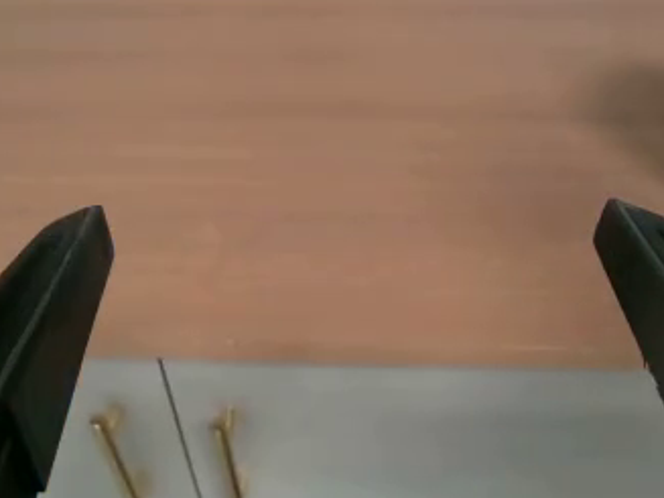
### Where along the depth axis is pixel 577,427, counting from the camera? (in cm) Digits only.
47.2

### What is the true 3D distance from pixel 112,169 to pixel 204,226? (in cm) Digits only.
10.8

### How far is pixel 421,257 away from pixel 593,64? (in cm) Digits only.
34.7

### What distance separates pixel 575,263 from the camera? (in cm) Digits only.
43.9

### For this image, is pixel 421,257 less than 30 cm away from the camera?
no

